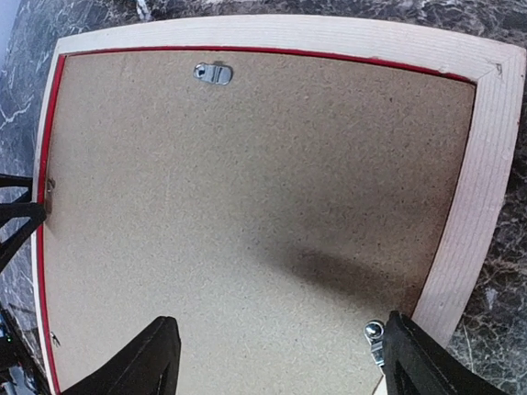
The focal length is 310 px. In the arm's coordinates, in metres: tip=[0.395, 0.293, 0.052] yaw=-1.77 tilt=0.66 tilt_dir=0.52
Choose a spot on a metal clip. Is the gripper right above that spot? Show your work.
Metal clip: at (216, 73)
Spot straight below the gripper: (316, 303)
Error right in the picture ~ -0.048 m
Error up in the picture ~ 0.102 m
Picture right, in the arm's axes = (cos(yaw), sin(yaw)) = (cos(-1.77), sin(-1.77)) = (-0.198, -0.980)
Picture up, in the arm's axes = (-sin(yaw), cos(yaw)) = (0.980, -0.198)
Move = error right * picture right + error up * picture up = -0.048 * (-0.198, -0.980) + 0.102 * (0.980, -0.198) = (0.109, 0.027) m
New position = tip + move = (0.395, 0.293) + (0.109, 0.027) = (0.504, 0.320) m
Distance to move = sqrt(0.109**2 + 0.027**2) = 0.112 m
Lined up (within 0.02 m)? 0.112 >= 0.02, so no
